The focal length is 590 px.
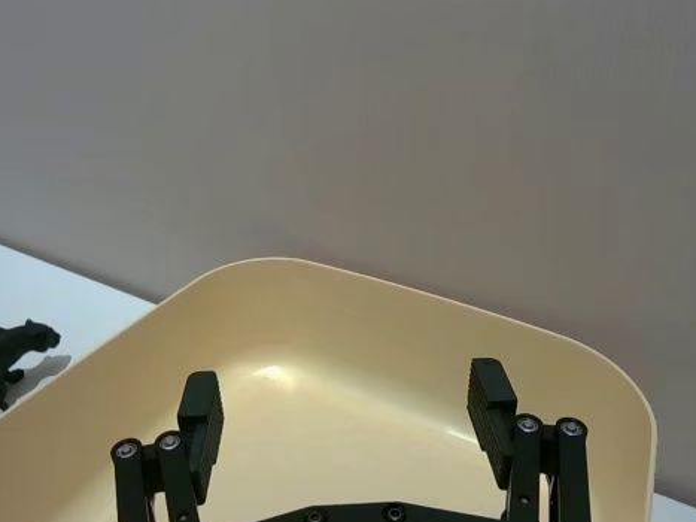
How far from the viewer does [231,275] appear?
0.350m

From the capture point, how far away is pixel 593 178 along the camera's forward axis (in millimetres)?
252

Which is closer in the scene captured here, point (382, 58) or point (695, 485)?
point (382, 58)

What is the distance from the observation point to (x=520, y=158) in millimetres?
264

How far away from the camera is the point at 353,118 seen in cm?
29.7

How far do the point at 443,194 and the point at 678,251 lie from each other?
4.16 inches

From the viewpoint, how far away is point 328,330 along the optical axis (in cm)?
35.8

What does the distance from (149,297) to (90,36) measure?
0.666 feet

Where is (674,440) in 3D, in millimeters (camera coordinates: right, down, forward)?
(163, 90, 297)

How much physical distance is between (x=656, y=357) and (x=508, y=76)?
0.486 ft

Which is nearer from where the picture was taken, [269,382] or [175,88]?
[175,88]

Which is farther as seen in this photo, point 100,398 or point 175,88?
point 175,88

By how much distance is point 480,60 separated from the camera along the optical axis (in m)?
0.251

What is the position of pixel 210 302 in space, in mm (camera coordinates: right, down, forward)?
(-82, 24, 347)

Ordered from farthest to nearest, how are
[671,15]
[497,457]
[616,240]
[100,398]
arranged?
[100,398], [616,240], [671,15], [497,457]

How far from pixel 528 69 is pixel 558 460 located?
16.3cm

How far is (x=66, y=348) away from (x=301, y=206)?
0.219m

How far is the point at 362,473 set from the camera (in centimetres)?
32.2

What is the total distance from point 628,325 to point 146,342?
0.797 feet

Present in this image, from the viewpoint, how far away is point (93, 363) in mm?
286

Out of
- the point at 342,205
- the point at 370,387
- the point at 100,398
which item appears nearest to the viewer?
the point at 100,398

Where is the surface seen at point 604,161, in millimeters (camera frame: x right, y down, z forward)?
(107, -41, 247)

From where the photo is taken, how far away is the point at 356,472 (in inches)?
12.72
